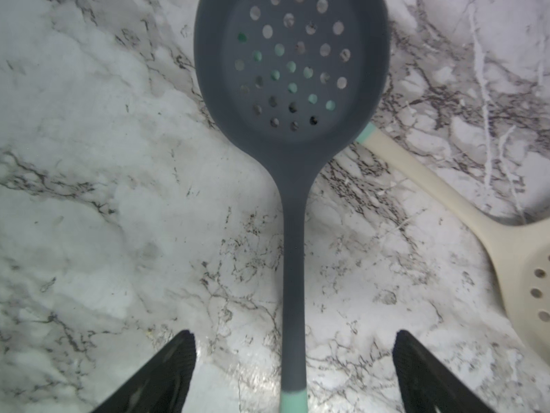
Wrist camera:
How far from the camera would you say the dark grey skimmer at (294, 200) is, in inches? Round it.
about 5 inches
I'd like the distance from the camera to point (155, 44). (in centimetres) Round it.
about 15 centimetres
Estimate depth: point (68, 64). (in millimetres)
about 152 millimetres
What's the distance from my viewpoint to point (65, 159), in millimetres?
about 147 millimetres
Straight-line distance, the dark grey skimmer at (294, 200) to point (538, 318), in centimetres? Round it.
about 16 centimetres
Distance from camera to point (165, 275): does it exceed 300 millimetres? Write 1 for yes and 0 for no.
0
